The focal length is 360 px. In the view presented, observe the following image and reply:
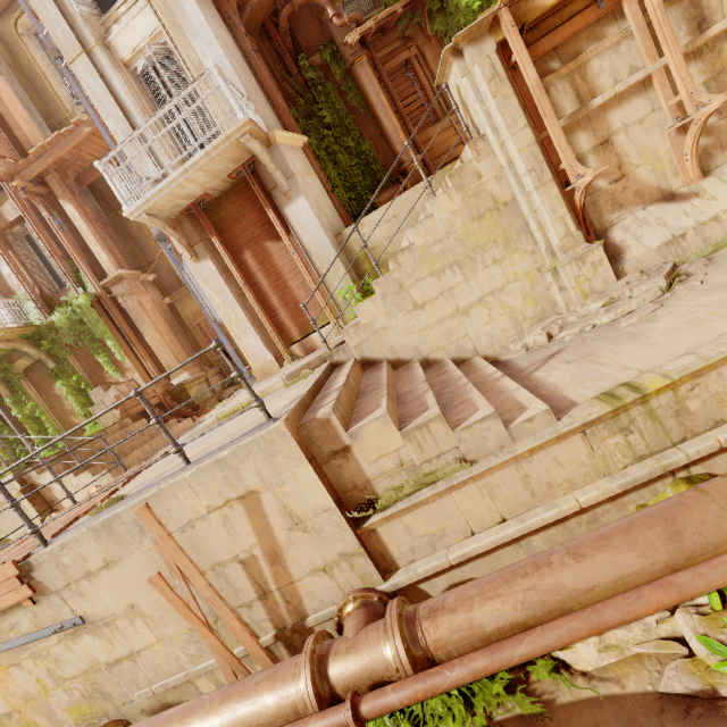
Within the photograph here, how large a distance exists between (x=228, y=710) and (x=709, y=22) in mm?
10605

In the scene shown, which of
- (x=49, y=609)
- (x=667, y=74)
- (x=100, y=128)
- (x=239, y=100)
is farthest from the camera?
(x=100, y=128)

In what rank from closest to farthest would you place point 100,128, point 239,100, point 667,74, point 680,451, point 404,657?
1. point 404,657
2. point 680,451
3. point 667,74
4. point 239,100
5. point 100,128

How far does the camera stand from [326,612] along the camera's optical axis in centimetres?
390

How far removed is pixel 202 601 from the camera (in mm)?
4000

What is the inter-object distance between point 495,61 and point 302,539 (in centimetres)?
684

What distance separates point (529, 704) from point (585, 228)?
20.4 ft

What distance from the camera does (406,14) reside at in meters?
9.61

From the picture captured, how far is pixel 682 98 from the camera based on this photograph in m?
5.17

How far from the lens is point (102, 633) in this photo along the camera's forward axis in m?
4.18

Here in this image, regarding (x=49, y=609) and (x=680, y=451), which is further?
(x=49, y=609)

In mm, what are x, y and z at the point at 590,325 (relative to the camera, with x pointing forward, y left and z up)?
(5355, -3339, 561)

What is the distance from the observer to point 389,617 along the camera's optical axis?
129 inches

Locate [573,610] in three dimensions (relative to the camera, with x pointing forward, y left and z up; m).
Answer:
(2.91, -1.68, -1.98)

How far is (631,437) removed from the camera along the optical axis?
3.44m

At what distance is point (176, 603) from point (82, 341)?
13933mm

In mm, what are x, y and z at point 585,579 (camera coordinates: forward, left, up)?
(2896, -1770, -1724)

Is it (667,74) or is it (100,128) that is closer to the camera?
(667,74)

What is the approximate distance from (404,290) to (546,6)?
4.32 m

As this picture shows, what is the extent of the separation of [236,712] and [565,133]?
27.8 ft

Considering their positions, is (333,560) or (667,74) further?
(667,74)

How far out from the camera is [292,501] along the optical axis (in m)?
3.69

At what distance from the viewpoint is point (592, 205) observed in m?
5.88
